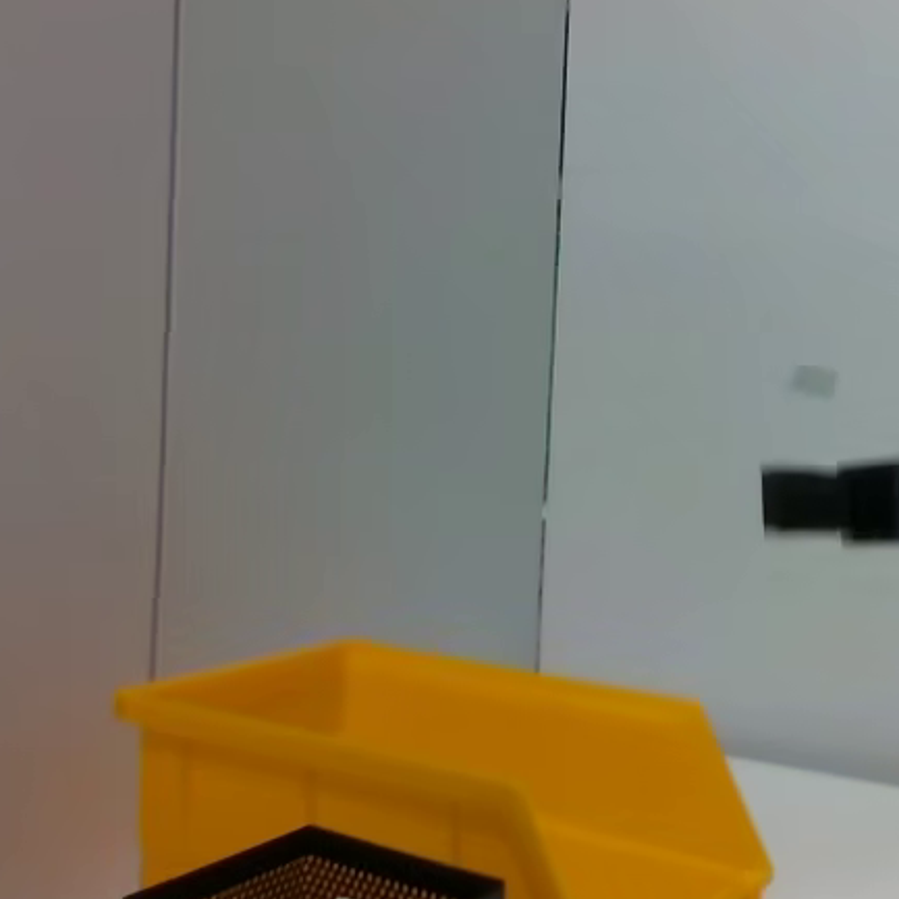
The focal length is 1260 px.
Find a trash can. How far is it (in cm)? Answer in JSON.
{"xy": [530, 754], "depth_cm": 55.0}
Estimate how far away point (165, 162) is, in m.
0.596
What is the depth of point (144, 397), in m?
0.589
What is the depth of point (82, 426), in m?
0.558
